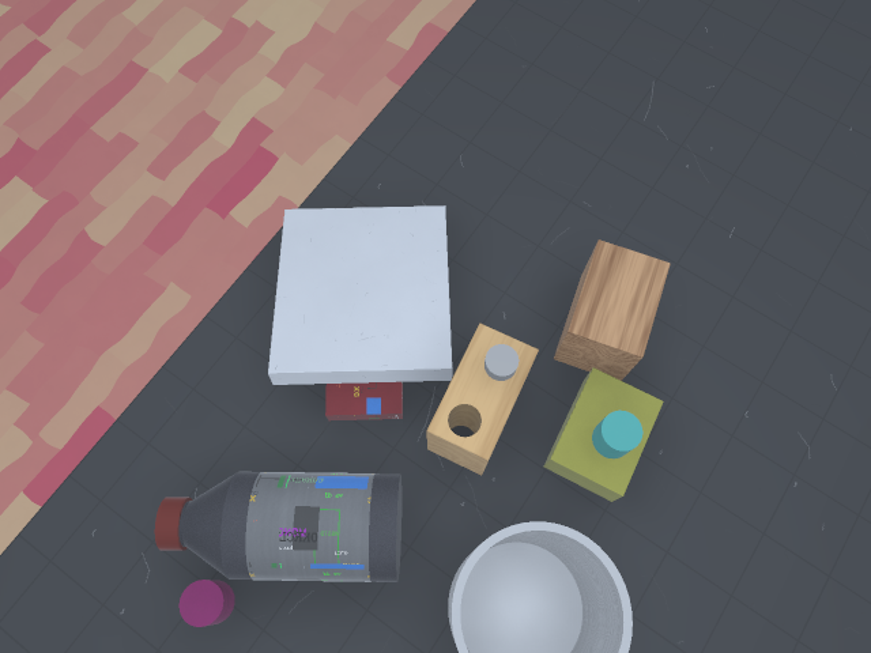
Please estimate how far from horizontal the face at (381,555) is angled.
Approximately 34 degrees.
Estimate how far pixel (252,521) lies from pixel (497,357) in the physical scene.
Approximately 16.3 cm.
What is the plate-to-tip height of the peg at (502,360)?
Approximately 1.0 cm.
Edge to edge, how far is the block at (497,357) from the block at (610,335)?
Approximately 2.2 cm.
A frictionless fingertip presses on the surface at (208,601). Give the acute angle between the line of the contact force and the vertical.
Approximately 0 degrees.
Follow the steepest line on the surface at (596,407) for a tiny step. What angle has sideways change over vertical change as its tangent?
Approximately 90 degrees.
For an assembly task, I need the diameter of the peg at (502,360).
Approximately 1.9 cm.
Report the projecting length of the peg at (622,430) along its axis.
Approximately 2.6 cm.
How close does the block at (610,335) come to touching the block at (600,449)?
Approximately 0.7 cm.
